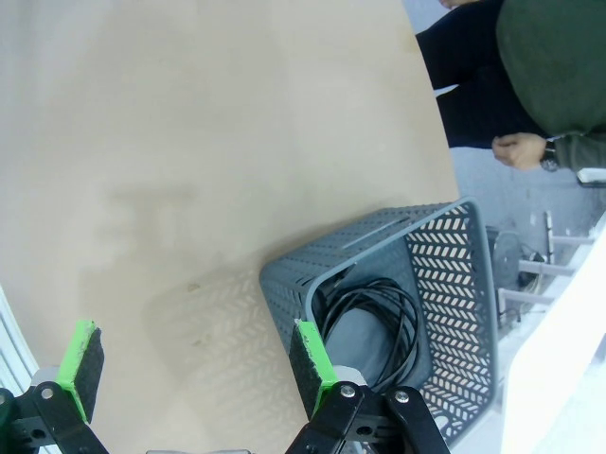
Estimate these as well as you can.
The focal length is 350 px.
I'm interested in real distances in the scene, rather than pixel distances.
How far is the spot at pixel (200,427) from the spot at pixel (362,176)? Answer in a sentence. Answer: That's roughly 32.6 cm.
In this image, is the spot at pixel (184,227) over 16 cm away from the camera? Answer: Yes.
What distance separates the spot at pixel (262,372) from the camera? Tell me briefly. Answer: About 34.1 cm from the camera.
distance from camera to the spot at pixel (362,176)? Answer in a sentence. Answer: Its depth is about 34.1 cm.
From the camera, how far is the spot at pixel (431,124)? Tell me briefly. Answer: 34.1 cm.
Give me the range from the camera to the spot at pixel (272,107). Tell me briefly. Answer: 33.9 cm, roughly.
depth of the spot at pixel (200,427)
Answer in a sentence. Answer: Its depth is about 33.9 cm.
